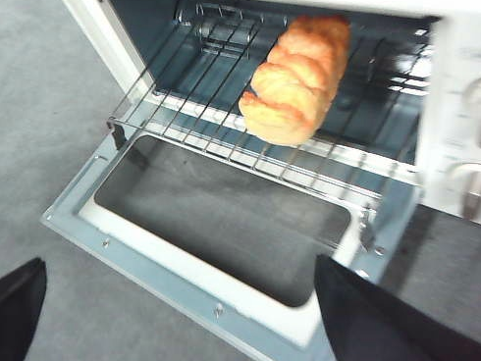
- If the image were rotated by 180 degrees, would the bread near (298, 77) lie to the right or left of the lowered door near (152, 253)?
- left
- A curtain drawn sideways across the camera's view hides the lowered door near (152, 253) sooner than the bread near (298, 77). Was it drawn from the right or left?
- left
